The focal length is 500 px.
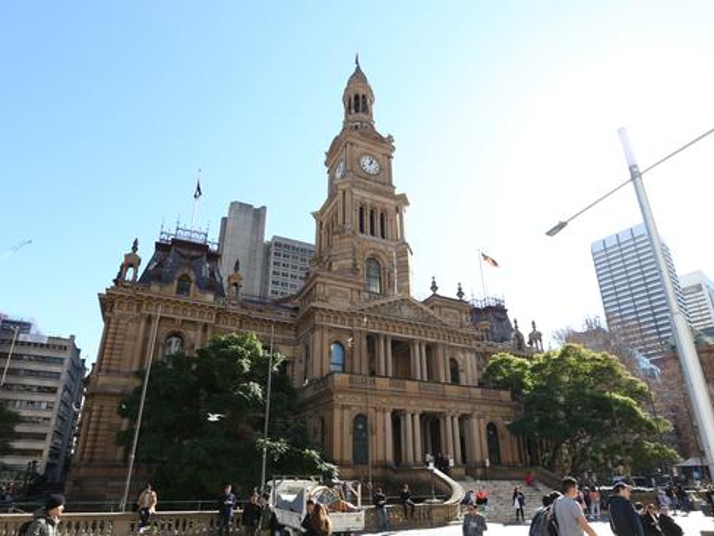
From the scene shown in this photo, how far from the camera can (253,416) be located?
94.2ft

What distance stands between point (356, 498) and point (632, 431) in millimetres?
22981

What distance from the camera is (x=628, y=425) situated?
34158 millimetres

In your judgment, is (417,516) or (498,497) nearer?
(417,516)

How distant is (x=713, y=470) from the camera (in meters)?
7.26

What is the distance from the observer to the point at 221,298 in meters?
41.6

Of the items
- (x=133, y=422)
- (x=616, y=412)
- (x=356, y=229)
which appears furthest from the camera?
(x=356, y=229)

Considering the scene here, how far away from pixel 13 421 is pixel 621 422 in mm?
53328

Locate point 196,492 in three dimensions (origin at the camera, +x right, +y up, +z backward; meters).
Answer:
(-7.83, -10.98, -24.18)

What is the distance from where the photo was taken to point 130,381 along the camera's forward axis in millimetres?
35215

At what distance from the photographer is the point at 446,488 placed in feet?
90.8

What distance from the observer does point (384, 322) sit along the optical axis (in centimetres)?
4112

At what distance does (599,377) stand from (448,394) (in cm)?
1151

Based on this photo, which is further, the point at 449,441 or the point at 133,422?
the point at 449,441

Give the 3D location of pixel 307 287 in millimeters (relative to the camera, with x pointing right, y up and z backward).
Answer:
(-4217, -1703, -42530)

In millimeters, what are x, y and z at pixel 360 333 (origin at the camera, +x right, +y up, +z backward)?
(292, -5319, -40406)

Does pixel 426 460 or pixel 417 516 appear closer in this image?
pixel 417 516

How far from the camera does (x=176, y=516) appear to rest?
18388 millimetres

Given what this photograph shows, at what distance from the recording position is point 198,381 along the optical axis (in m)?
28.6

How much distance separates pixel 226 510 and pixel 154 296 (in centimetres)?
2388

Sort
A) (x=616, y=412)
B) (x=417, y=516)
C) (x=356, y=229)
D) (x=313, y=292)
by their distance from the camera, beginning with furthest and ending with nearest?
(x=356, y=229) → (x=313, y=292) → (x=616, y=412) → (x=417, y=516)

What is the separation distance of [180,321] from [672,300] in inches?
1407

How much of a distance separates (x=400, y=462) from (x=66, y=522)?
78.4 feet
